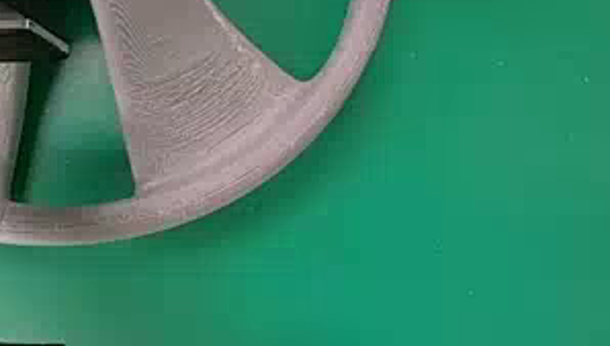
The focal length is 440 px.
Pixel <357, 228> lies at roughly 255mm from the camera.
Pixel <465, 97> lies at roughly 282mm from the camera.
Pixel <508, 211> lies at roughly 289mm from the camera.
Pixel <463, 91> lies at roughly 282mm from the camera.
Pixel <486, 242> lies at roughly 283mm from the camera.
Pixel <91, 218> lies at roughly 179mm from the camera.
